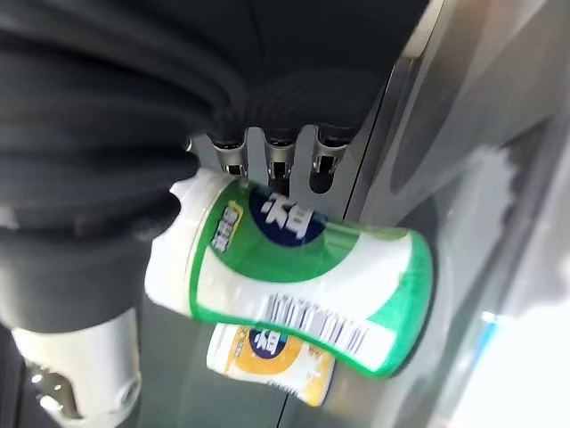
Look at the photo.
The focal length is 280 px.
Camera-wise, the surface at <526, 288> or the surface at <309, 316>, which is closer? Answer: That's the surface at <526, 288>.
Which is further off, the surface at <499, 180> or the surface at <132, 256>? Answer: The surface at <499, 180>, by depth.
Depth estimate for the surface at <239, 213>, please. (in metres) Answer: That's 0.108 meters.
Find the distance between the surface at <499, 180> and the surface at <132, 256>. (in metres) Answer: Approximately 0.117 meters.
